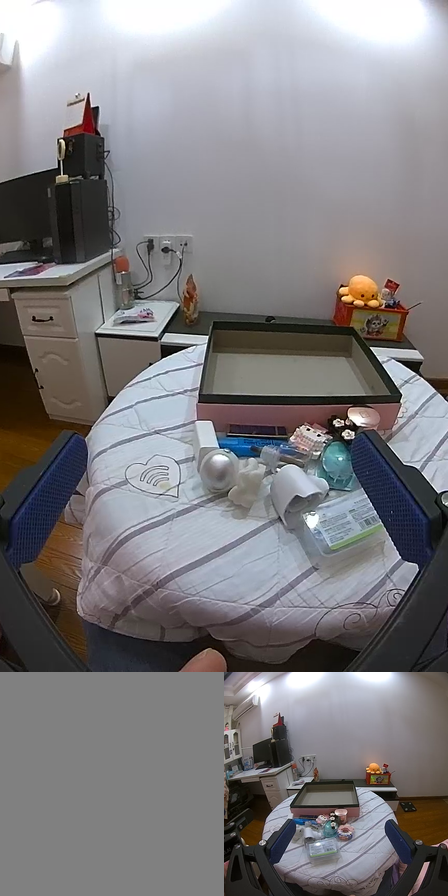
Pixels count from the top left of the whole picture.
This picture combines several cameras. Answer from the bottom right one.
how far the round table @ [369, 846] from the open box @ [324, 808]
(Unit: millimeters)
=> Roughly 212 mm in a straight line.
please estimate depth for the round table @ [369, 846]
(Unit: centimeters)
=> It's 26.7 cm away.
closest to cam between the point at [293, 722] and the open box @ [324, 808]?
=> The open box @ [324, 808], by the look of it.
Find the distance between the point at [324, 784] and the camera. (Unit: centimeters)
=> Around 60.8 cm.
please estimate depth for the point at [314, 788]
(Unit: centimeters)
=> Maybe 61.7 cm.
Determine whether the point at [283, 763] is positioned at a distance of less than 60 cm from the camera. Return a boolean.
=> false
